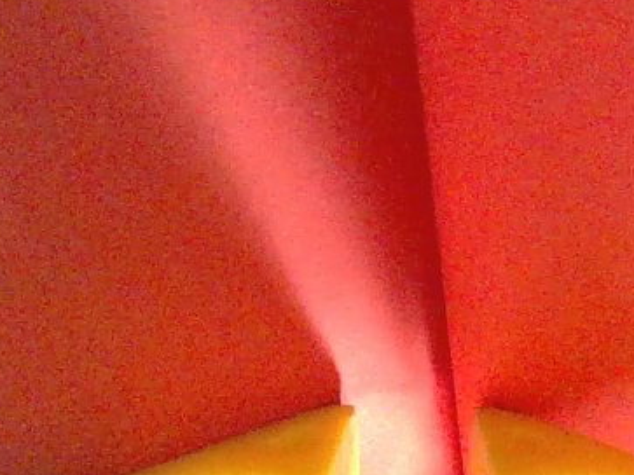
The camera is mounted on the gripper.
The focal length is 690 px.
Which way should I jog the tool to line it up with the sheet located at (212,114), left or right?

That's left.

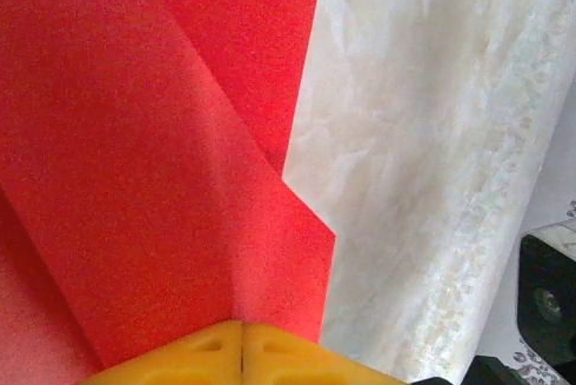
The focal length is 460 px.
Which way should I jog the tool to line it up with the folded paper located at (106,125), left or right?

That's left.

